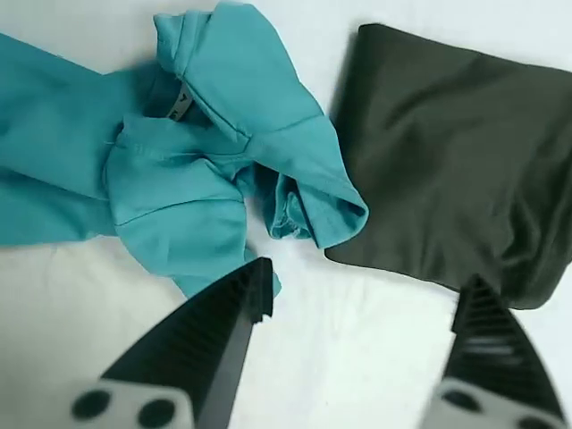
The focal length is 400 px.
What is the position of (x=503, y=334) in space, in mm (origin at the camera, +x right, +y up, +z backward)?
(50, -29, -97)

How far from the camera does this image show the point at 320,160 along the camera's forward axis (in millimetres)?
208

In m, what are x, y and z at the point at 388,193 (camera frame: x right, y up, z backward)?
(0.056, 0.013, -0.245)

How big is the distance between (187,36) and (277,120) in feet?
0.188

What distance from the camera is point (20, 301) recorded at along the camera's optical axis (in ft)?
0.843

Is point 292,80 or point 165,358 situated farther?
point 292,80

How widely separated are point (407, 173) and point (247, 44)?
118 mm

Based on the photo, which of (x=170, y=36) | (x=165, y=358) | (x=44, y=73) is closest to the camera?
(x=165, y=358)

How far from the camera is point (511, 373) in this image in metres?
0.085

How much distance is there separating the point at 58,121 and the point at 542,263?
29.6cm

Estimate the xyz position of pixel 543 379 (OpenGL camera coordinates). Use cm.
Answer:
(5.1, -3.4, -8.3)

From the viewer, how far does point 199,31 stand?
197 millimetres

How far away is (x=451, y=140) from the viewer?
24.8 centimetres

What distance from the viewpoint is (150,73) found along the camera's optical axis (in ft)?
0.799

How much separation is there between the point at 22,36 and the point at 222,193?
0.520 ft

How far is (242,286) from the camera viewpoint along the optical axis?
0.387 ft

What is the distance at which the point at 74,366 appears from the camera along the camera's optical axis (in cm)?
26.3

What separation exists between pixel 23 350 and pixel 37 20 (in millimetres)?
208

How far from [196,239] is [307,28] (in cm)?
15.1

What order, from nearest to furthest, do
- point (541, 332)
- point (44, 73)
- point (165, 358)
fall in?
point (165, 358), point (44, 73), point (541, 332)

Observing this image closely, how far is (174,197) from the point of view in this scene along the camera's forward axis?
0.218 meters

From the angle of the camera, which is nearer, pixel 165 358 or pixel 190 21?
pixel 165 358

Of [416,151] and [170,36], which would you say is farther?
[416,151]
